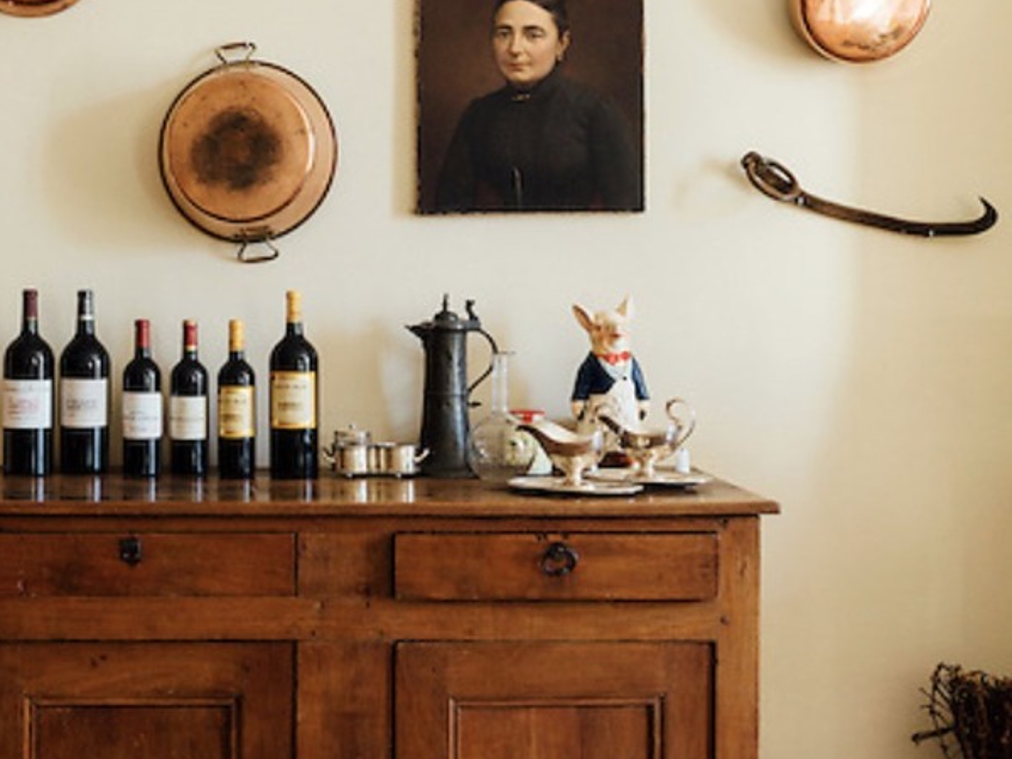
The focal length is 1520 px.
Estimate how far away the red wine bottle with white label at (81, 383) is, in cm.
288.5
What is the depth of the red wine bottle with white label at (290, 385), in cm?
286.9
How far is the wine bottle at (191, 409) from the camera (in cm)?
289.1
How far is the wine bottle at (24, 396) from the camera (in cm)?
286.5
